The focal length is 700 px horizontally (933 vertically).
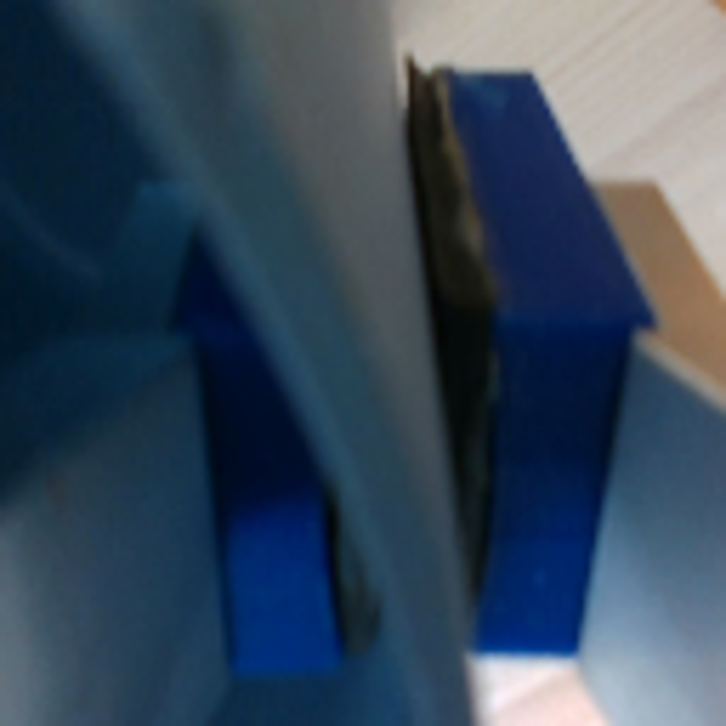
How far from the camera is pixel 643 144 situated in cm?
13.9

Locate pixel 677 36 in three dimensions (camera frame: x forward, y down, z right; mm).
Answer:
(131, -45, 58)

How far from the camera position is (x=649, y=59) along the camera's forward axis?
0.434 ft

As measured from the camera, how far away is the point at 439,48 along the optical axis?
126 mm

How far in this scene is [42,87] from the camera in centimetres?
11.8

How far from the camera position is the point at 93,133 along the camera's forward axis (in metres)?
0.123

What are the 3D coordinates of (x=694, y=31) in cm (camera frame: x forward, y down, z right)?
(13.1, -4.6, 6.2)

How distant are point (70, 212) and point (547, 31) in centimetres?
9.0

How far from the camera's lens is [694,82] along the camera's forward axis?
13.5 centimetres

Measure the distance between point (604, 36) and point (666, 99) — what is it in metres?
0.017

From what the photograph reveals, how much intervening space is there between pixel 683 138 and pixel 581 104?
23 millimetres

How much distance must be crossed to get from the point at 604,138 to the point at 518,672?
0.369 ft

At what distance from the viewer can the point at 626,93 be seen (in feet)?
0.442

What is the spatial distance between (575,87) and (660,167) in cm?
2.3

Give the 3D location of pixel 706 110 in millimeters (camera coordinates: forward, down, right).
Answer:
(138, -37, 67)

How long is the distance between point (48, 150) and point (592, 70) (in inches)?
3.90

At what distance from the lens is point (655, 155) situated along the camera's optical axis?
0.140m

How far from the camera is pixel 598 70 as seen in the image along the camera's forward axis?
0.132 metres
